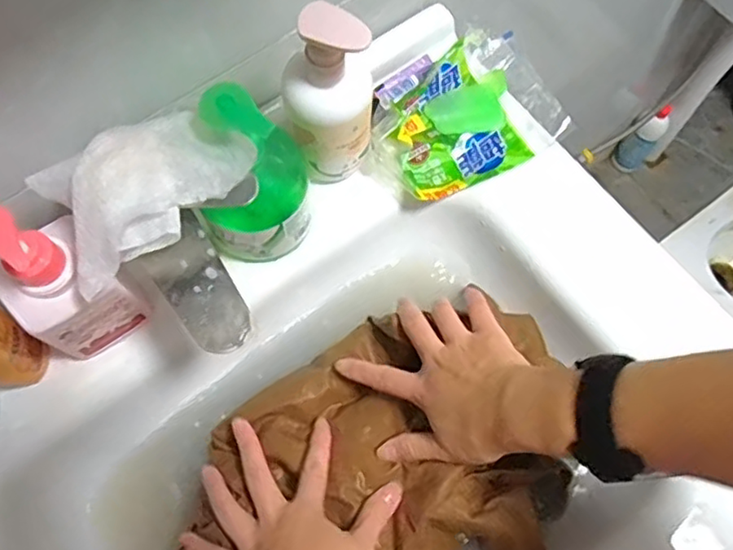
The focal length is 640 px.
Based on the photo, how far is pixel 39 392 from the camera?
478 mm

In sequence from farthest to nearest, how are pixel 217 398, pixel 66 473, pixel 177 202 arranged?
pixel 217 398 → pixel 66 473 → pixel 177 202

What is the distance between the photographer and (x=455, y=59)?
1.782 ft

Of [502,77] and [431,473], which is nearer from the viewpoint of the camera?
[431,473]

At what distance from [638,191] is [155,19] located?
127.1 centimetres

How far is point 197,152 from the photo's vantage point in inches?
14.59

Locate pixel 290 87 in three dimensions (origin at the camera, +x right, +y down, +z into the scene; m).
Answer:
(-0.051, -0.126, 0.427)

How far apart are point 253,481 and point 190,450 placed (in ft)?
0.33

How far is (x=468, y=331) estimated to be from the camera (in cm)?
45.4

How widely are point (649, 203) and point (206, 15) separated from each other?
1.26 meters

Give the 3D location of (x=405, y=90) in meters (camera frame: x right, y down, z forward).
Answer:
(0.032, -0.151, 0.522)

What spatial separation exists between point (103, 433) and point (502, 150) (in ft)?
1.29

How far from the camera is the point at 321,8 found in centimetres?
37.6

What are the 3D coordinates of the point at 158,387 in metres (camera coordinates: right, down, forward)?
(-0.170, 0.092, 0.519)

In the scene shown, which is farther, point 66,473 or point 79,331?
point 66,473

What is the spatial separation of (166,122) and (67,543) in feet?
1.02

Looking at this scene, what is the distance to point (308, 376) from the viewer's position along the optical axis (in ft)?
1.66

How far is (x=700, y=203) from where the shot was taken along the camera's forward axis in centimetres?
147.7

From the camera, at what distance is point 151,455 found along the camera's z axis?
1.670ft

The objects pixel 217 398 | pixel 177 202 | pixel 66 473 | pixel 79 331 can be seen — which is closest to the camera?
pixel 177 202

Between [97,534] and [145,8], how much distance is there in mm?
390

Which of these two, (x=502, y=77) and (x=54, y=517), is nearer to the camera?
(x=54, y=517)

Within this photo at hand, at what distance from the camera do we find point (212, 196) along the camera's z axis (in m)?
0.36
